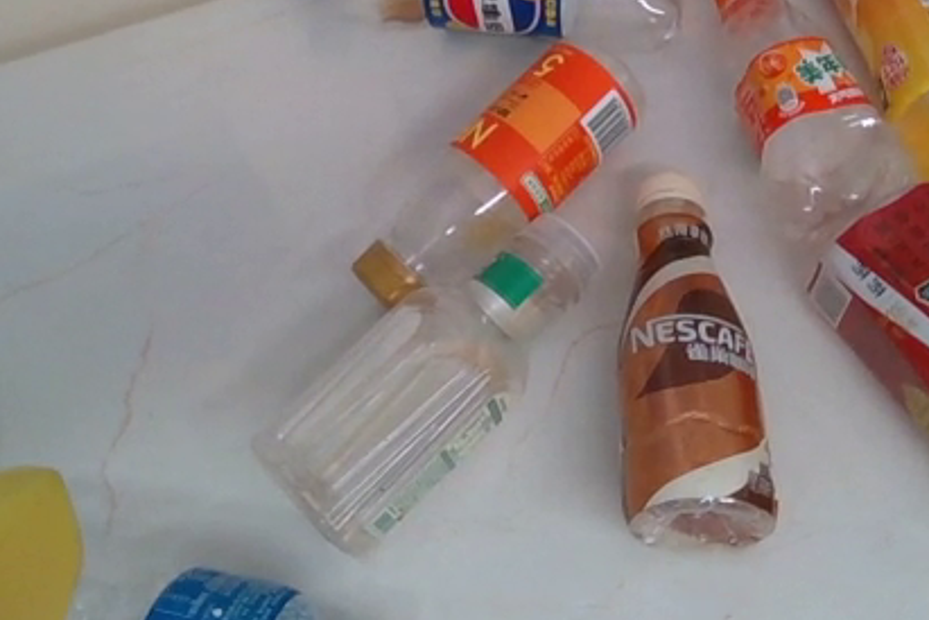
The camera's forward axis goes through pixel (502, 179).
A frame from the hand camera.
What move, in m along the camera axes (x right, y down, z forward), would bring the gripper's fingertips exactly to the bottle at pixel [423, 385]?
(-0.034, 0.049, 0.269)
